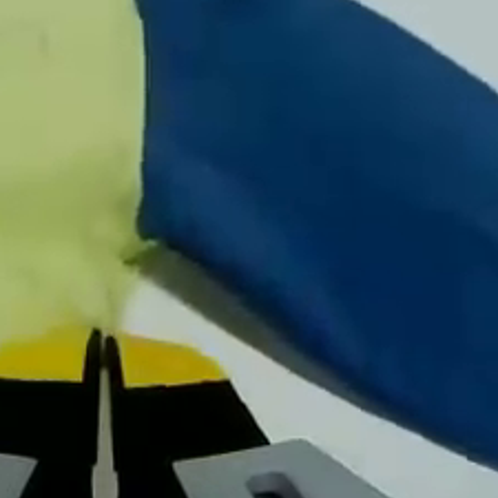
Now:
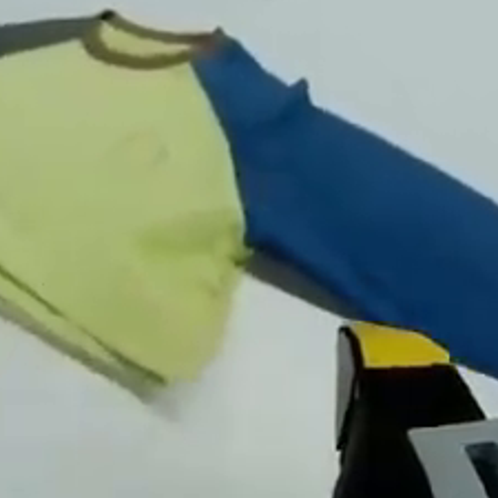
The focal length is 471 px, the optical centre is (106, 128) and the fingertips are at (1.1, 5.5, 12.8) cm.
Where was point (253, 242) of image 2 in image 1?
[150, 224]
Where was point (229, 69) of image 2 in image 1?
out of view
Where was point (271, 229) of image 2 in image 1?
[184, 200]
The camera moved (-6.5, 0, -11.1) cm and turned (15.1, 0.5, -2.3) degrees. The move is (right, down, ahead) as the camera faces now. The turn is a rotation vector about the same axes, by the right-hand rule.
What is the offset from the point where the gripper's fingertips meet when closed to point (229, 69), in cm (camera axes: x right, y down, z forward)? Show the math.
Same point in image 1: out of view, so can't triangulate
Depth ≈ 36.2 cm
Right of the camera ≈ 9.7 cm
Down from the camera ≈ -4.7 cm
Offset = (right, down, depth) − fingertips = (9.7, -4.7, 36.2) − (1.1, 5.5, 12.8) = (8.6, -10.2, 23.4) cm
If I closed now, would that point be between the fingertips? no
